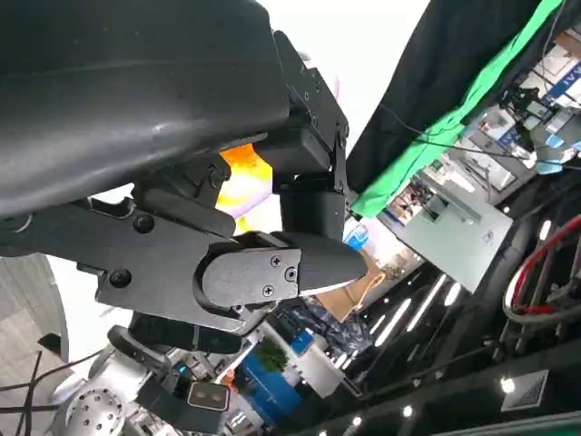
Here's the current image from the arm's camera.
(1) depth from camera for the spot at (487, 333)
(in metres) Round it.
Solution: Approx. 3.30 metres.
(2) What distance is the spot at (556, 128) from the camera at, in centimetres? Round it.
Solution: Approx. 103 centimetres.
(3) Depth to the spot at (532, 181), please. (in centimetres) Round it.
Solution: Approx. 449 centimetres.
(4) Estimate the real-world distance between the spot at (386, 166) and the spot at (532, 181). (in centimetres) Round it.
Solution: Approx. 449 centimetres.
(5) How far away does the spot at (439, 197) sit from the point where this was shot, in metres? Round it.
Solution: Approx. 1.50 metres.
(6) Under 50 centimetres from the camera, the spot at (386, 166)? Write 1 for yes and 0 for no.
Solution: 0
